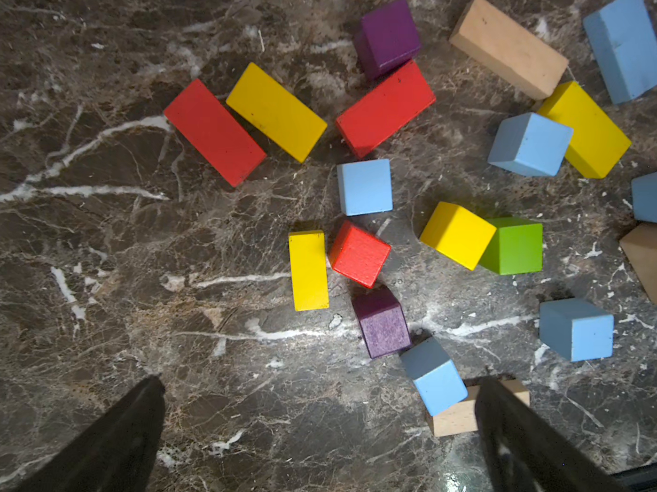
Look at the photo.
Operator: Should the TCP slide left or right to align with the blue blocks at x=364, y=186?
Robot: Looks like right.
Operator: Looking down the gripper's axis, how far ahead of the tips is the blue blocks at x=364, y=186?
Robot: 11.7 cm.
